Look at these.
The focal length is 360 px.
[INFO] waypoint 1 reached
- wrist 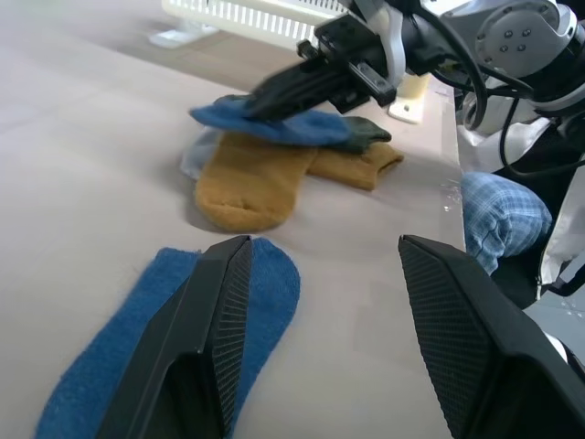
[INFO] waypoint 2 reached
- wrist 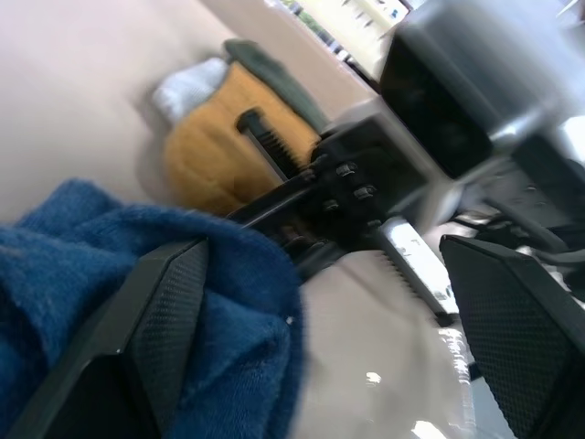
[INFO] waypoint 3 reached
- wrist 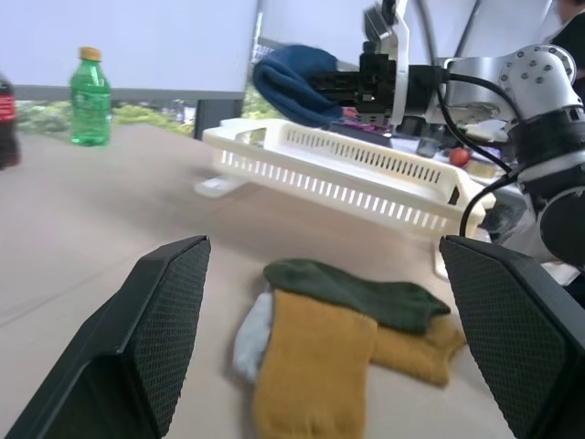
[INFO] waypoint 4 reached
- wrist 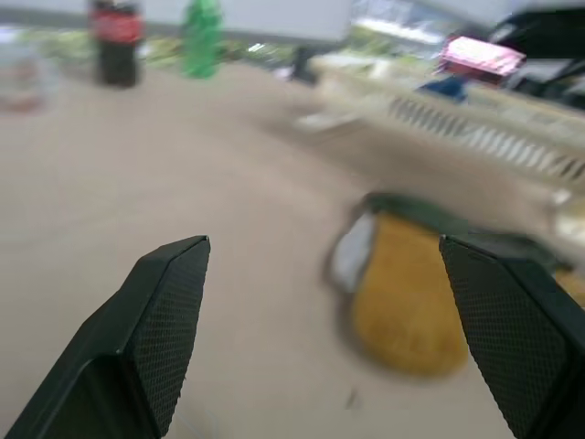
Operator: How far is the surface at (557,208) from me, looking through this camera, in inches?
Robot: 17.5 in, roughly.
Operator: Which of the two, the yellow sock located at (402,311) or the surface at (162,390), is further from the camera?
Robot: The yellow sock located at (402,311) is further.
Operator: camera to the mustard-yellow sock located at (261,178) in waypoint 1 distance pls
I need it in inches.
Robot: It's 10.6 in away.
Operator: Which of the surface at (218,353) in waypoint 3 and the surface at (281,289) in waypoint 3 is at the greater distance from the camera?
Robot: The more distant is the surface at (281,289) in waypoint 3.
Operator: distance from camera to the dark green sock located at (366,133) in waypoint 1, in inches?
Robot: 14.0 in, roughly.
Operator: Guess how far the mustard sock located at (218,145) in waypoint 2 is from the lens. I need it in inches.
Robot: It's about 6.7 in away.
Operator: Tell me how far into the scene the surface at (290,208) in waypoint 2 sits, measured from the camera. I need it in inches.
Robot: It's 5.1 in away.
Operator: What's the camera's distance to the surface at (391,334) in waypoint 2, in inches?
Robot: That's 7.5 in.
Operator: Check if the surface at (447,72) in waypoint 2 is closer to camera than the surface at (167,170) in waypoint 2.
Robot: yes
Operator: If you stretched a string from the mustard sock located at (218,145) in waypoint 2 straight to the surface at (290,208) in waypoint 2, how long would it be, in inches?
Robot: Looks like 2.4 in.
